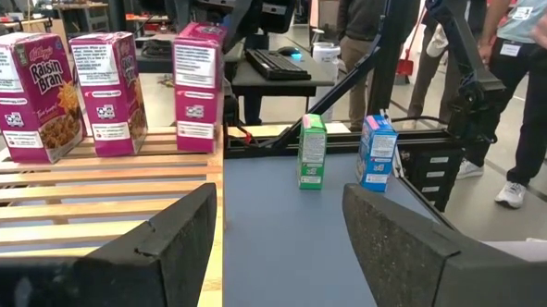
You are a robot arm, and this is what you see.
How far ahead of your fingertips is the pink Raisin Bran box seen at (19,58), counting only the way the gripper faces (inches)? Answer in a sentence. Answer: Counting only the direction the gripper points, the pink Raisin Bran box seen at (19,58) is ahead of the jaw tips by 7.0 in.
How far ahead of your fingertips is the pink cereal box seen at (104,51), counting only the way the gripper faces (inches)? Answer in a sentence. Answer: Counting only the direction the gripper points, the pink cereal box seen at (104,51) is ahead of the jaw tips by 7.5 in.
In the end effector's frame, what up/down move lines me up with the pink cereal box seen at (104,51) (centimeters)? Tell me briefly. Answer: Shift 4.1 cm up.
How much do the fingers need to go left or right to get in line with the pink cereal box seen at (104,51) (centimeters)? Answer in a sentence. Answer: Measured left/right from the fingertips, the pink cereal box seen at (104,51) sits 14.9 cm left.
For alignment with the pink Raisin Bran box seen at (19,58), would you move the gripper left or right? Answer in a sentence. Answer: Horizontally, the pink Raisin Bran box seen at (19,58) is offset from the gripper to the left.
